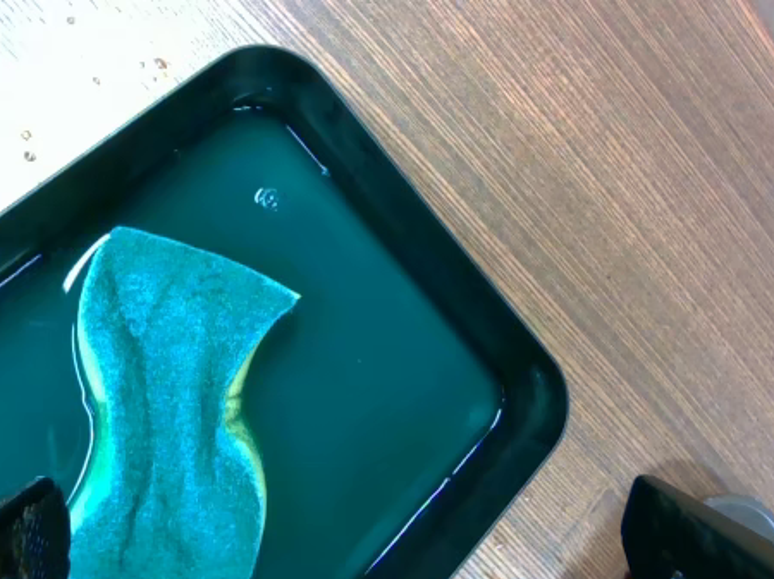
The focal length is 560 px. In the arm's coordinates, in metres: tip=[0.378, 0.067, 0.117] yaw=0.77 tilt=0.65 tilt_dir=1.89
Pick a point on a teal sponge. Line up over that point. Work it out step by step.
Teal sponge: at (167, 413)
Going straight down, the gripper lands at: (251, 445)
Gap right in the image ≈ -0.028 m
Gap up in the image ≈ 0.012 m
Image right, in the arm's axes = (cos(yaw), sin(yaw)) = (cos(0.77), sin(0.77)) = (0.718, 0.696)
Image up, in the arm's axes = (-sin(yaw), cos(yaw)) = (-0.696, 0.718)
Move = gap right × image right + gap up × image up = -0.028 × (0.718, 0.696) + 0.012 × (-0.696, 0.718) = (-0.028, -0.011) m
Target = tip + move = (0.378, 0.067) + (-0.028, -0.011) = (0.350, 0.056) m
Distance to move = √((-0.028)² + (-0.011)²) = 0.030 m
Lined up before the move (within 0.02 m)? 0.030 ≥ 0.02, so no
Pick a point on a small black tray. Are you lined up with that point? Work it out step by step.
Small black tray: at (485, 359)
Going straight down, the gripper lands at: (251, 445)
Gap right in the image ≈ 0.103 m
Gap up in the image ≈ 0.032 m
Image right, in the arm's axes = (cos(yaw), sin(yaw)) = (cos(0.77), sin(0.77)) = (0.718, 0.696)
Image up, in the arm's axes = (-sin(yaw), cos(yaw)) = (-0.696, 0.718)
Move = gap right × image right + gap up × image up = 0.103 × (0.718, 0.696) + 0.032 × (-0.696, 0.718) = (0.052, 0.095) m
Target = tip + move = (0.378, 0.067) + (0.052, 0.095) = (0.430, 0.162) m
Distance to move = √(0.052² + 0.095²) = 0.108 m
Lined up (within 0.02 m)? 0.108 ≥ 0.02, so no
